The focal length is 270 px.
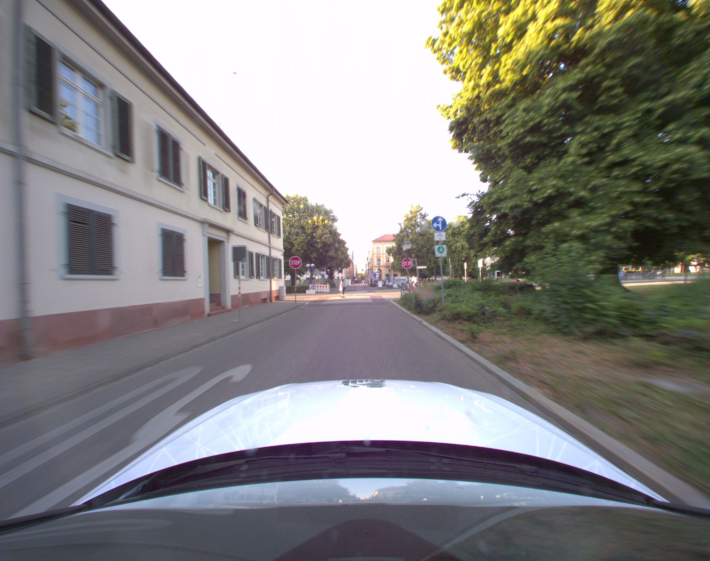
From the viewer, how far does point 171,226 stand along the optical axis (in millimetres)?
9508

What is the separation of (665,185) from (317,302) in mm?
18147

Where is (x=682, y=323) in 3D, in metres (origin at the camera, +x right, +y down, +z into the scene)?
(4.86, 0.66, 4.01)

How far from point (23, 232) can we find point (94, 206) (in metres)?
1.76

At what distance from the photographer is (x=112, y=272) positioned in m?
7.18

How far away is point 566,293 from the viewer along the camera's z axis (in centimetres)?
549

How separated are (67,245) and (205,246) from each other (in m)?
5.41

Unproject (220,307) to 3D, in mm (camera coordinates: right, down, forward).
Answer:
(-6741, 1383, 12882)

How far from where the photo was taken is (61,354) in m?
5.68

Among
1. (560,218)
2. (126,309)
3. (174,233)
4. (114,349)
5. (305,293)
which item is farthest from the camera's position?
(305,293)

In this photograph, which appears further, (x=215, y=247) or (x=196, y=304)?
(x=215, y=247)

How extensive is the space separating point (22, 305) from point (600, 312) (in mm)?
11369

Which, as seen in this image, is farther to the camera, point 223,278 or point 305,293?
point 305,293

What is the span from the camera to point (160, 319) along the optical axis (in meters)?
8.83

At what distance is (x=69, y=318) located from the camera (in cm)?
610

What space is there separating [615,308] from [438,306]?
4.66 m

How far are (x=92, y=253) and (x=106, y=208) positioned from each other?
1277 mm

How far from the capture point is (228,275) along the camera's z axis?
13.4 metres

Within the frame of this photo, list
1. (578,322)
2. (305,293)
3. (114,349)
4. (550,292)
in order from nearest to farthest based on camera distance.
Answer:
(578,322) → (550,292) → (114,349) → (305,293)

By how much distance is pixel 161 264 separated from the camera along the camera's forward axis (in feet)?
29.5

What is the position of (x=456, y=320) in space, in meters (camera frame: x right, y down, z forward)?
(2.86, 1.21, 7.85)

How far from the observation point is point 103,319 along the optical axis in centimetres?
689
